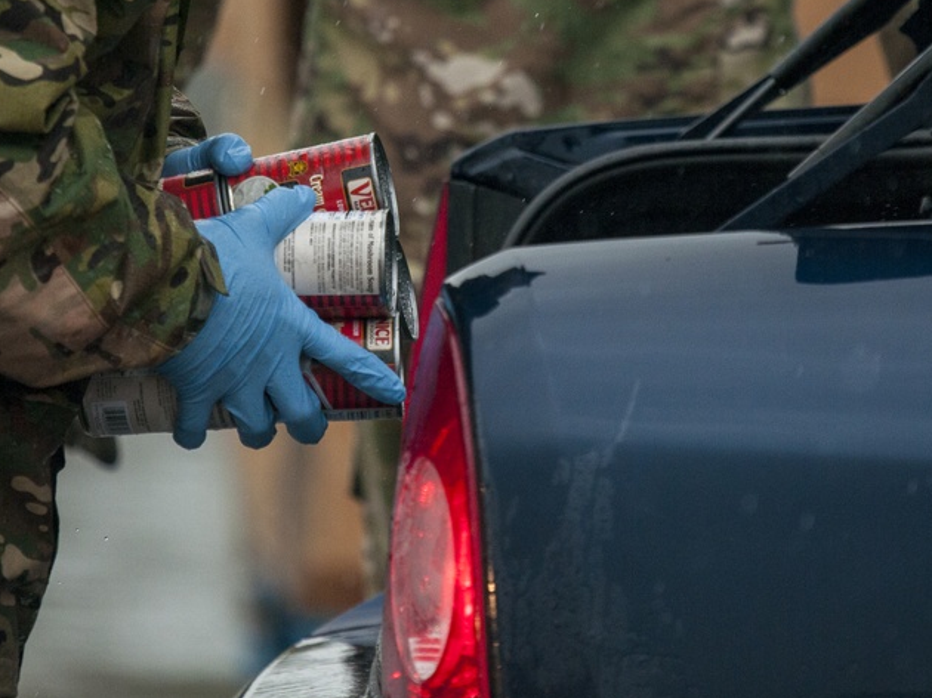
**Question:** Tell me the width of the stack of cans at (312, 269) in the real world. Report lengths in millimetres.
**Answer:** 223 mm

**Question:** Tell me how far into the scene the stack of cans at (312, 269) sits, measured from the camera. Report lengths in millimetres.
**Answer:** The camera is 1941 mm from the stack of cans at (312, 269).

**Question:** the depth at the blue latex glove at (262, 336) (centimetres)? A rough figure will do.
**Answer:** The camera is 189 cm from the blue latex glove at (262, 336).

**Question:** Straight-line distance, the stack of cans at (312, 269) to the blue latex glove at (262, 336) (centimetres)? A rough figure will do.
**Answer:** Straight line: 8 cm.

